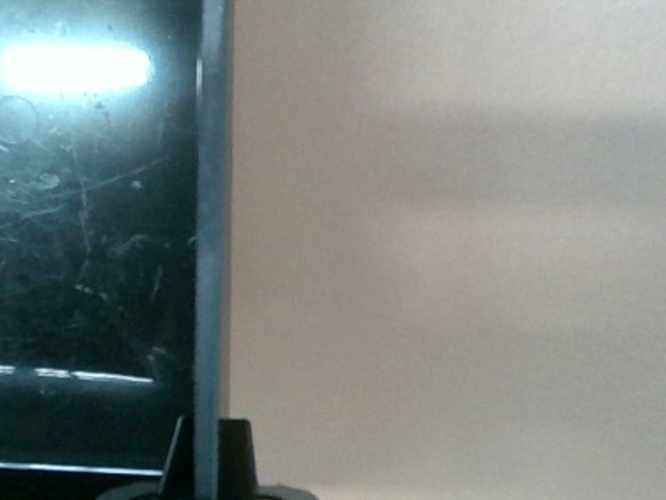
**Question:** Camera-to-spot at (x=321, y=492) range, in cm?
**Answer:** Around 26.9 centimetres.

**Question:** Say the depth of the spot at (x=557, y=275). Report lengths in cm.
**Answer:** Around 24.7 centimetres.

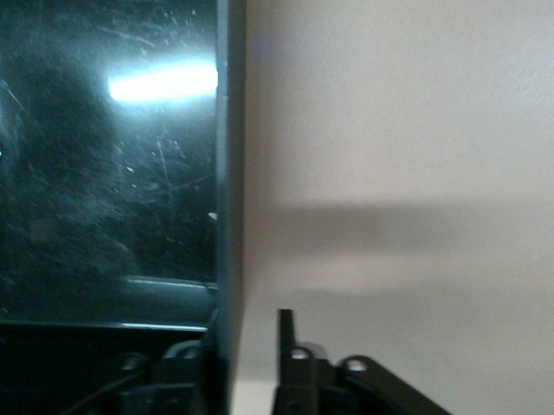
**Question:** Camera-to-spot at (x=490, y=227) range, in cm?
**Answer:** Around 20.6 centimetres.

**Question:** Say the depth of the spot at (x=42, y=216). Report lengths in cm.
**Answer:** Around 21.1 centimetres.

